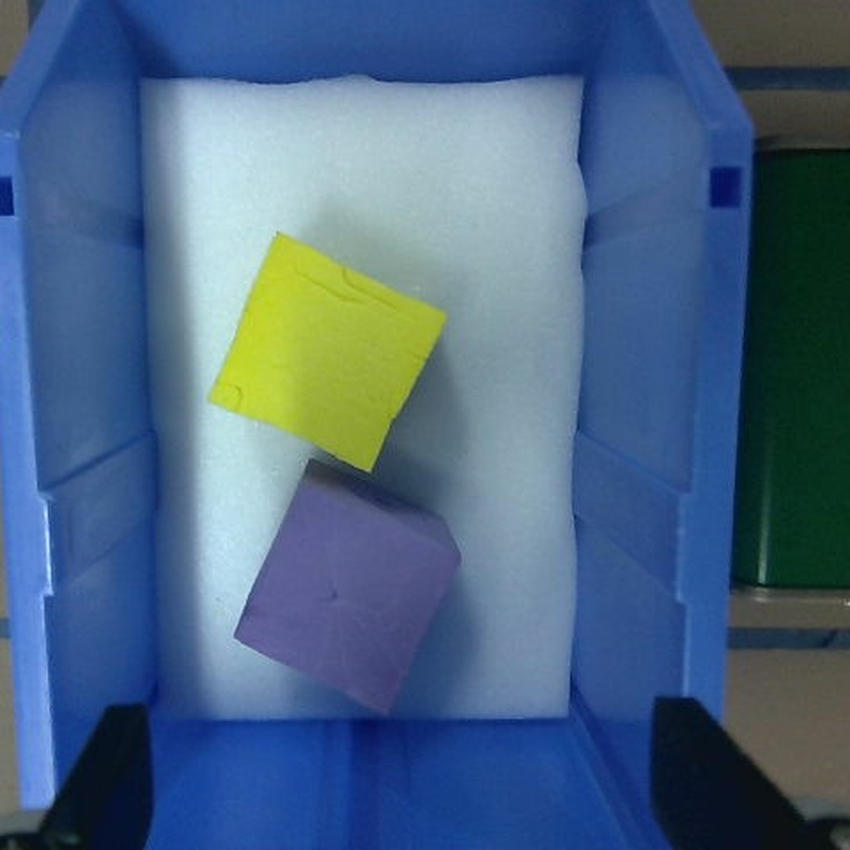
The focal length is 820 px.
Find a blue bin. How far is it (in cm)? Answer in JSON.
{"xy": [62, 445], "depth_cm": 24.8}
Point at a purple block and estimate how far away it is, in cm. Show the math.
Location: (349, 587)
Opposite edges: (271, 547), (429, 624)
Span in pixels = sqrt((429 - 271)^2 + (624 - 547)^2) = 176 px
True span ≈ 5.9 cm
Distance from the camera = focal length * true span / span in pixels = 820 * 5.9 / 176 = 27.5 cm
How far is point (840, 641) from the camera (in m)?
0.364
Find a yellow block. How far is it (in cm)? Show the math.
Location: (328, 349)
Opposite edges: (242, 315), (410, 390)
Span in pixels = sqrt((410 - 242)^2 + (390 - 315)^2) = 184 px
True span ≈ 6.0 cm
Distance from the camera = focal length * true span / span in pixels = 820 * 6.0 / 184 = 26.7 cm
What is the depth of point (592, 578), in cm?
30.9
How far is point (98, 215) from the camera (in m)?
0.277
